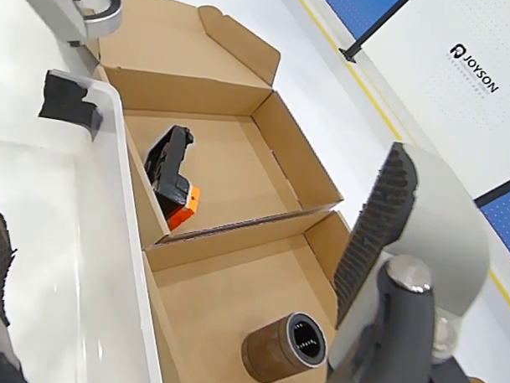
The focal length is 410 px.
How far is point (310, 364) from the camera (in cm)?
36.1
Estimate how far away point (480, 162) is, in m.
2.52
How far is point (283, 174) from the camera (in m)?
0.64
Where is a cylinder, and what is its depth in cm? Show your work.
Pixel: (284, 349)
Endpoints: (245, 368), (321, 331)
Size in the image = √((321 − 245)² + (368 − 331)²) = 85 px
Actual size ≈ 8.3 cm
Distance = focal length × actual size / size in the image = 410 × 8.3 / 85 = 40.0 cm
